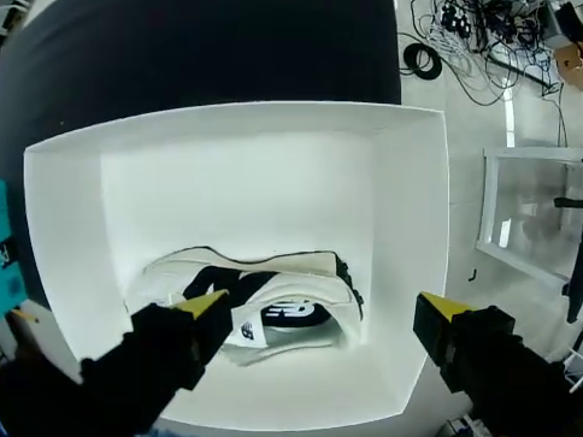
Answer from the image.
Where along the depth axis is the surface at (230, 171), counting from the camera? Give it in millimetres. No need to be exact. Just the number.
=> 281
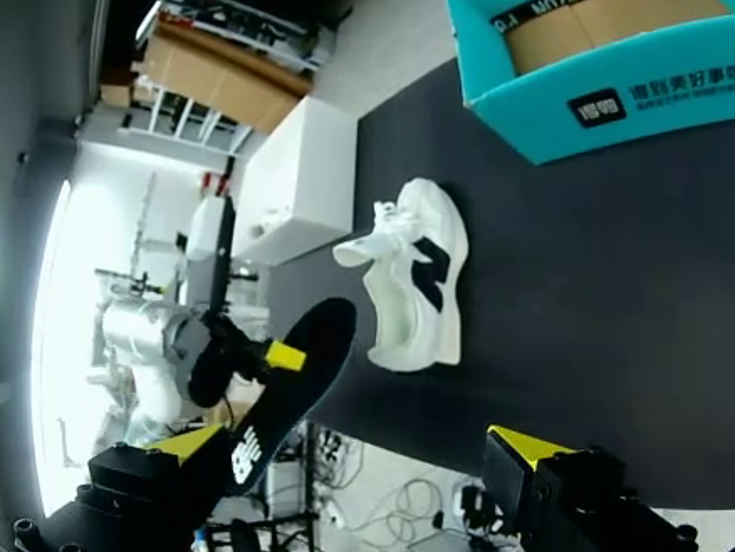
Where along the depth axis is the surface at (482, 520), counting from the camera? Give it in millimetres. No need to be exact. Just the number.
=> 927
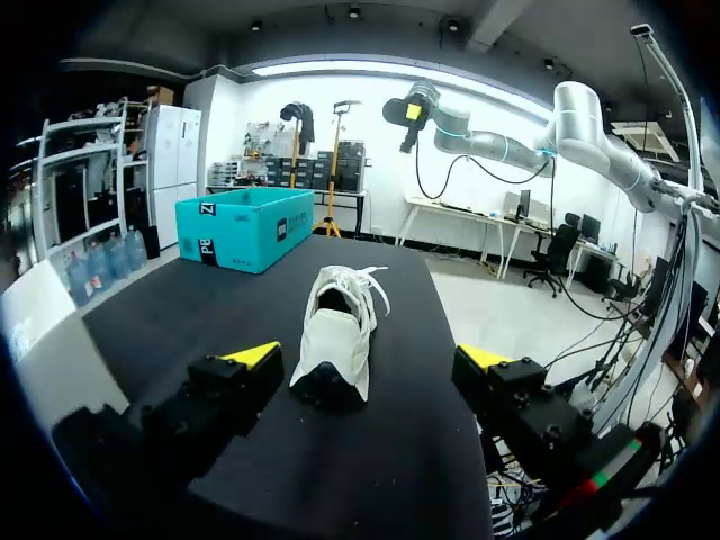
Where along the depth axis is the surface at (478, 367), counting from the camera? Give it in millimetres. No need to be exact. Just the number.
=> 82
